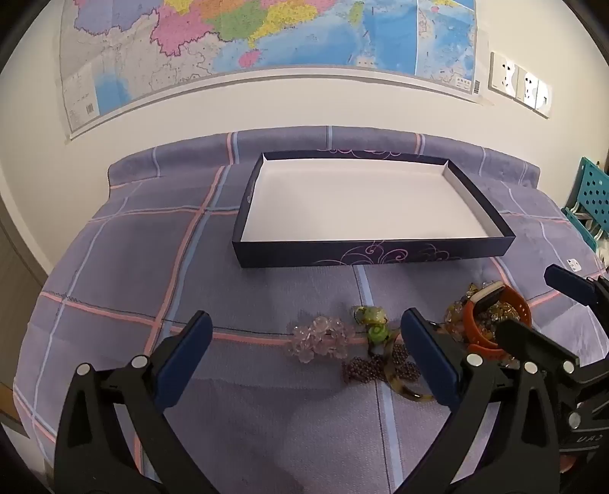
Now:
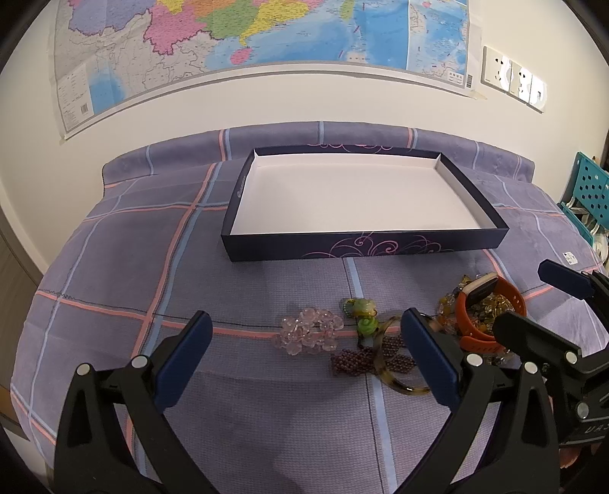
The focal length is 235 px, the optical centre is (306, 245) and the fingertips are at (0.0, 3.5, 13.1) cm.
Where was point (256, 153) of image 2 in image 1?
[265, 158]
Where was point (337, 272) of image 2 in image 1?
[347, 280]
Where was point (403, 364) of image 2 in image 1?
[412, 371]
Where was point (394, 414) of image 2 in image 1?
[403, 421]
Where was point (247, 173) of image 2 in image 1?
[257, 178]
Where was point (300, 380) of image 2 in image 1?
[311, 388]
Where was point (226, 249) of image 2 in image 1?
[237, 256]
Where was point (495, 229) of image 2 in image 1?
[501, 237]
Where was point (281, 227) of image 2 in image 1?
[292, 234]
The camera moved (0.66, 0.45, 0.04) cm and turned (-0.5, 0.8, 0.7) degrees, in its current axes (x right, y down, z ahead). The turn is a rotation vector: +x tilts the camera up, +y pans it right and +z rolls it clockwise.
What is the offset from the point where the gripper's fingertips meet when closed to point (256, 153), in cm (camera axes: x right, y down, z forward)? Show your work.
Match in image 1: (265, 158)
Lens distortion: small
Without the rotation = (265, 158) rotated by (0.5, -0.8, -0.7) degrees = (260, 156)
Parallax in x = 260 − 256 = 4 px, too small to triangulate
Depth ≈ 31.5 cm
Right of the camera ≈ -7.2 cm
Down from the camera ≈ -13.3 cm
From the fingertips = (right, down, depth) − fingertips = (-7.2, -13.3, 31.5) − (0.0, 3.5, 13.1) = (-7.2, -16.8, 18.4) cm
Is that point where the fingertips would close? no
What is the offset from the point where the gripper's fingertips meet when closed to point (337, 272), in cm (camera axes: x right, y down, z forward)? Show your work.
Match in image 1: (347, 280)
Lens distortion: small
Without the rotation = (347, 280) rotated by (0.5, -0.8, -0.7) degrees = (344, 277)
Parallax in x = 344 − 337 = 7 px, too small to triangulate
Depth ≈ 19.6 cm
Right of the camera = (x − centre x) × depth ÷ focal length = (337 − 306) × 19.6 ÷ 235 = 2.6 cm
Down from the camera = (y − centre y) × depth ÷ focal length = (272 − 245) × 19.6 ÷ 235 = 2.3 cm
From the fingertips = (right, down, depth) − fingertips = (2.6, 2.3, 19.6) − (0.0, 3.5, 13.1) = (2.6, -1.2, 6.5) cm
Is that point where the fingertips would close? no
